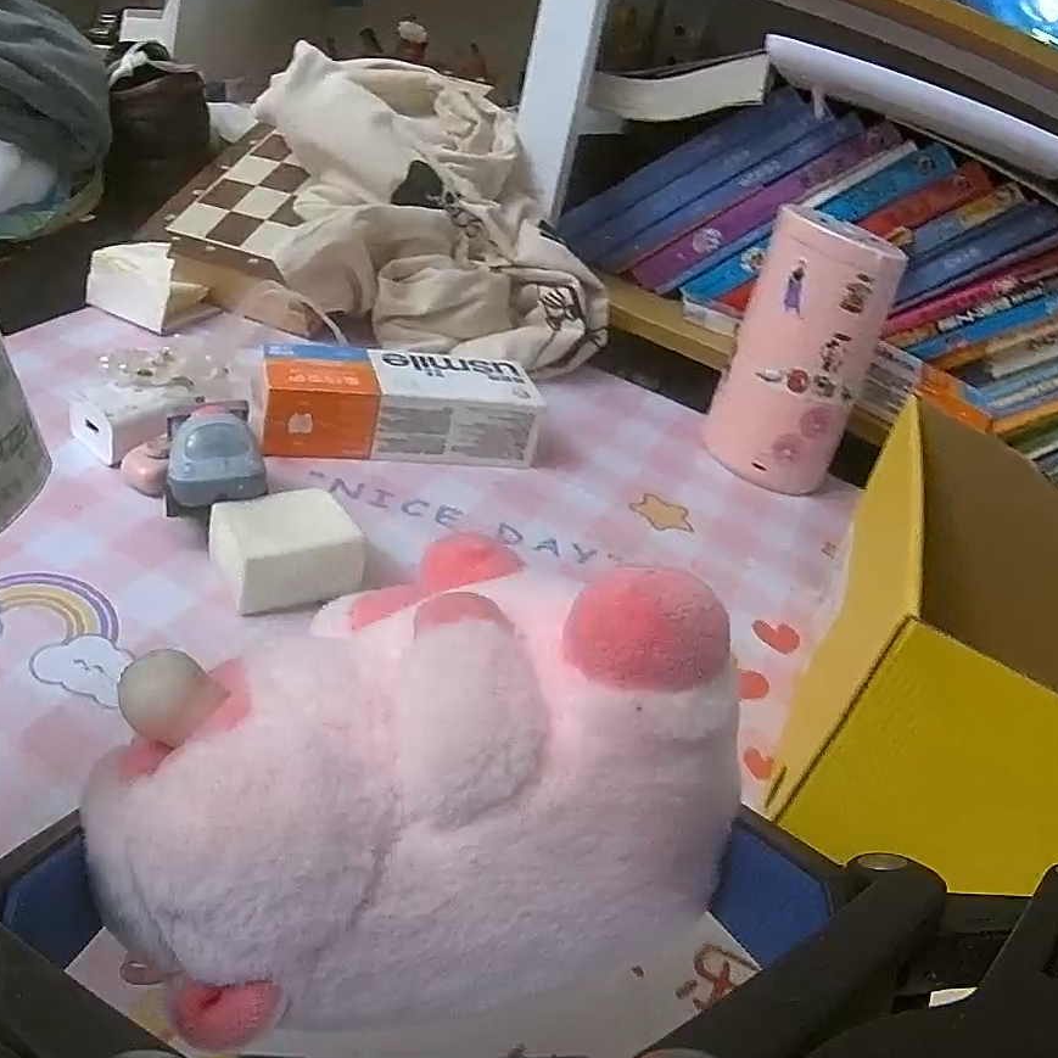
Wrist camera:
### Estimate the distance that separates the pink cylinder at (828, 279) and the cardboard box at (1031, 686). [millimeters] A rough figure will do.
approx. 323 millimeters

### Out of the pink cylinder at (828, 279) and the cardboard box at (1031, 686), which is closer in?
the cardboard box

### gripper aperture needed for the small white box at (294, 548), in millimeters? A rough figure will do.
approx. 61 millimeters

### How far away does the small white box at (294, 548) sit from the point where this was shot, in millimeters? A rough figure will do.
approx. 351 millimeters

